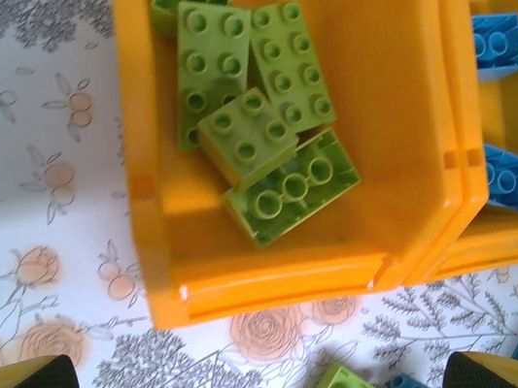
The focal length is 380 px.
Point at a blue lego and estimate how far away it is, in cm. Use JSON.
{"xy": [498, 33], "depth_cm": 21.5}
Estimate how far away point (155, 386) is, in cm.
19.0
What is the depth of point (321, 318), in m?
0.21
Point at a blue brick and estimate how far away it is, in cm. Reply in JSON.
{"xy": [508, 170], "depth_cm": 21.8}
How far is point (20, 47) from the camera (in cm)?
17.6
